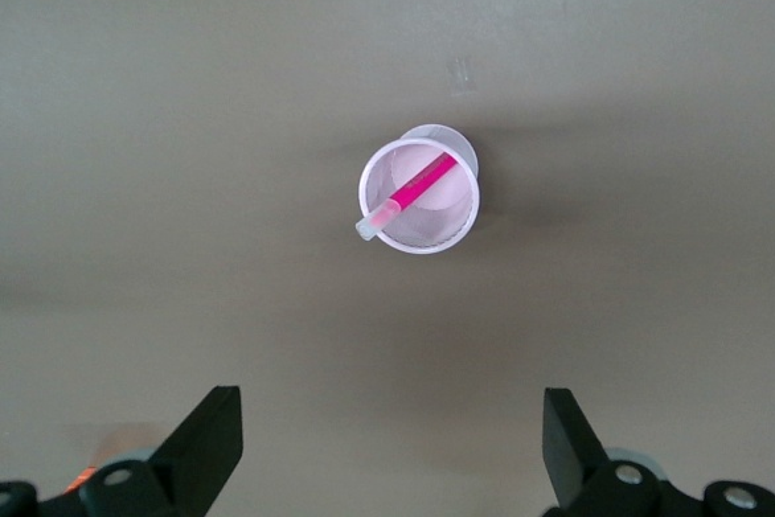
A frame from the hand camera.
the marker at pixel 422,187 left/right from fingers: right by 0.2 inches
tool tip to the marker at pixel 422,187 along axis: 10.1 inches
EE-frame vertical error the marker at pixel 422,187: up by 2.2 inches
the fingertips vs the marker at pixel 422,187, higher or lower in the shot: lower
